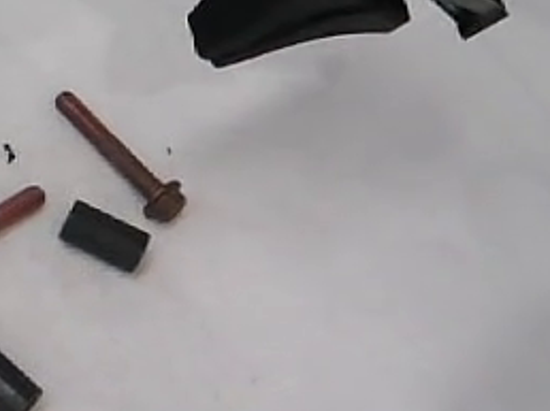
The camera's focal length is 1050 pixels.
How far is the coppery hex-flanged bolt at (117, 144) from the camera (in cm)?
46.4
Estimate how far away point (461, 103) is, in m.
0.539
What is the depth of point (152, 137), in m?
0.461
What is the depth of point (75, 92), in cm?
46.0
